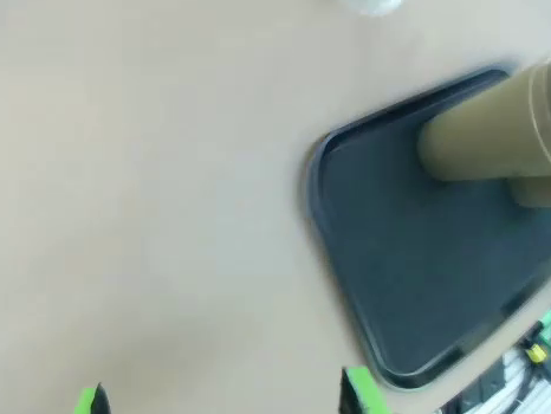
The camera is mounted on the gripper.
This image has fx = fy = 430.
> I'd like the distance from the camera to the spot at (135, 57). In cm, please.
33.3 cm
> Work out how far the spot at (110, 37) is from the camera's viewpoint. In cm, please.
32.7 cm
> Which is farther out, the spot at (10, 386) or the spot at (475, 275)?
The spot at (475, 275)
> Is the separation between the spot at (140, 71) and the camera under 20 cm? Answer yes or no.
No
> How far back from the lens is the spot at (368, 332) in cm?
37.6 cm
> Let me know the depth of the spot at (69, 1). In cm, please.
31.8 cm
